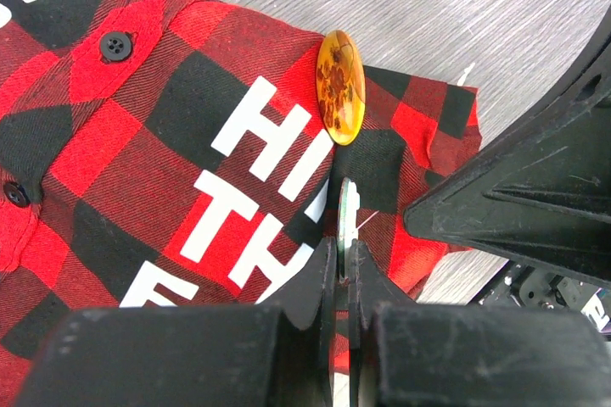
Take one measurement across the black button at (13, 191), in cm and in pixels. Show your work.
Physical size ≈ 1.3 cm
Edges: (9, 182), (21, 207)
Apparent size = √((21 − 9)² + (207 − 182)²) = 28 px
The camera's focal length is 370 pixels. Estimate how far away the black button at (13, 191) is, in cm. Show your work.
Depth = focal length × physical size ÷ apparent size = 370 × 1.3 ÷ 28 = 17.2 cm
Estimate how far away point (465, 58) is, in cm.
29.7
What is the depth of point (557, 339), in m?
0.032
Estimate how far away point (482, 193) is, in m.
0.137
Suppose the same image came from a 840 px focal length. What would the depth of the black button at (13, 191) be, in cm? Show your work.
Depth = focal length × physical size ÷ apparent size = 840 × 1.3 ÷ 28 = 39.0 cm
